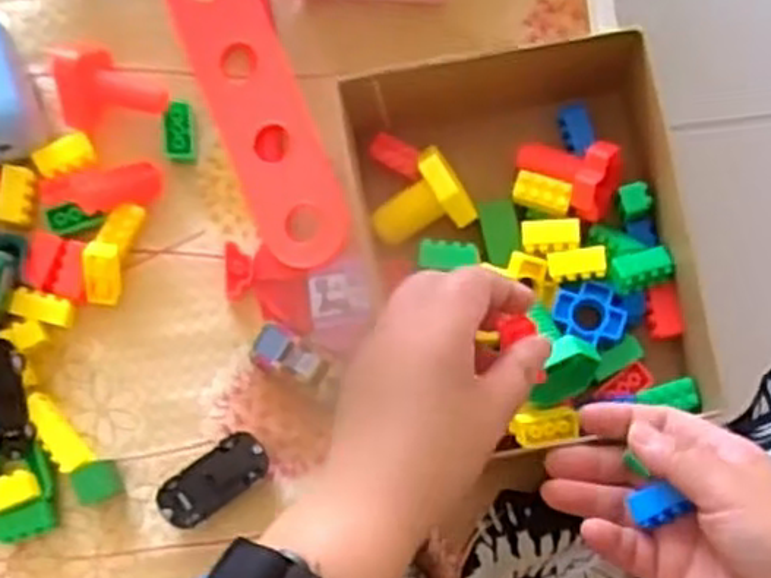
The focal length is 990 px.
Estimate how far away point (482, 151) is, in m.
0.51
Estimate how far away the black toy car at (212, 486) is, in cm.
56.7
